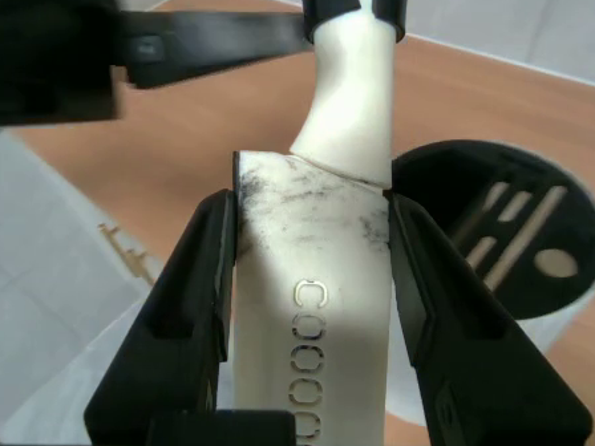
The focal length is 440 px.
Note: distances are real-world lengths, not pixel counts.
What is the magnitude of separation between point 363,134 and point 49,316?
1260 mm

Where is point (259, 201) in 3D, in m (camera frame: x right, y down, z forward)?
(-0.011, -0.007, 0.129)

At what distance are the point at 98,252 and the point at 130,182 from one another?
1.959 feet

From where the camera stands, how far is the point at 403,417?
1.281 ft

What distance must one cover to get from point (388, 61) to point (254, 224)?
67 millimetres

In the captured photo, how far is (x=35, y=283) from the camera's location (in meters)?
1.070

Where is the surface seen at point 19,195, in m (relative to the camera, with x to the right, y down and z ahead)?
(-0.621, -0.061, 0.938)

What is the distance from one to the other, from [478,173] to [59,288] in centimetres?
113.4

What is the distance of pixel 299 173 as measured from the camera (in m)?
0.129

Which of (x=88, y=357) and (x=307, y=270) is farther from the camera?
(x=88, y=357)

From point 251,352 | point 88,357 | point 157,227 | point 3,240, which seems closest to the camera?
point 251,352

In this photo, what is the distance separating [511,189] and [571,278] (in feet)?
0.234

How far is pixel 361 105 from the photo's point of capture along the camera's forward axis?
0.439 feet

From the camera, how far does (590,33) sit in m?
0.619

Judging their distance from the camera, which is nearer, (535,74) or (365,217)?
(365,217)

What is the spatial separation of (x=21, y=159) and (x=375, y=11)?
3.260ft

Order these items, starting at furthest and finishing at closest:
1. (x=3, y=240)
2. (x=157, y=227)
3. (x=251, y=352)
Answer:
(x=3, y=240) → (x=157, y=227) → (x=251, y=352)

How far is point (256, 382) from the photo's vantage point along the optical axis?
0.122 m

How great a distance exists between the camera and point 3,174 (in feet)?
2.937

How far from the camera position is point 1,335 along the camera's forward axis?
107.0 centimetres

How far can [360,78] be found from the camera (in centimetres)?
13.4

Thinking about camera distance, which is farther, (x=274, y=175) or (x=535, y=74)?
(x=535, y=74)

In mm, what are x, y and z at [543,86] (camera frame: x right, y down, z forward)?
(392, -217, 703)
